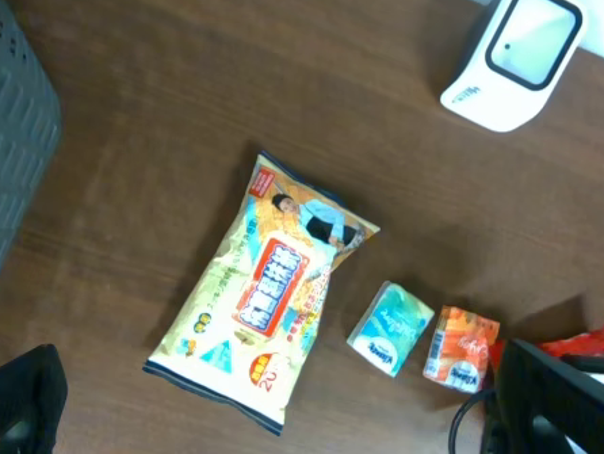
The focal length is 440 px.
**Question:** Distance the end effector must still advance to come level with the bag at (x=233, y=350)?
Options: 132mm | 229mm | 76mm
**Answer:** 229mm

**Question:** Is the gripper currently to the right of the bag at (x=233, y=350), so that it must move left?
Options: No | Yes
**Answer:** Yes

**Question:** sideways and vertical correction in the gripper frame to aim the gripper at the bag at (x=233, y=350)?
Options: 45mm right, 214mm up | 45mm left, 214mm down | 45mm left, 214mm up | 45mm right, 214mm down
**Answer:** 45mm left, 214mm down

